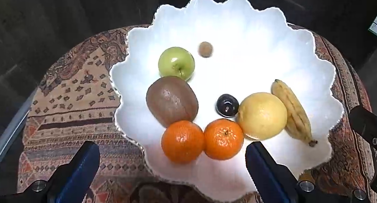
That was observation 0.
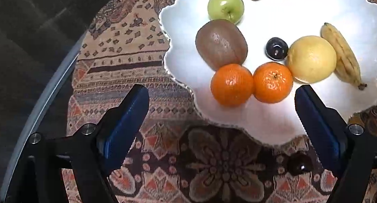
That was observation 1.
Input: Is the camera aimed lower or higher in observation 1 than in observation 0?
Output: lower
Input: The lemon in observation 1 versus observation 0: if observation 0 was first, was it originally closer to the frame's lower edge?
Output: yes
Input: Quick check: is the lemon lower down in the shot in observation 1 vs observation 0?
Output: no
